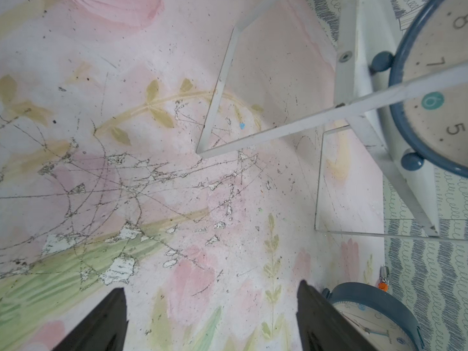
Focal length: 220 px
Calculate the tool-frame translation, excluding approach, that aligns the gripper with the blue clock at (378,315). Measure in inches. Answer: In gripper coordinates, pointing the fingers straight at the blue clock at (378,315) calls for a shift of 9 in to the right and 9 in down.
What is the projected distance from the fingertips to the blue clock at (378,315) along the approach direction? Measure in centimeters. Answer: Roughly 13 cm ahead of the tips.
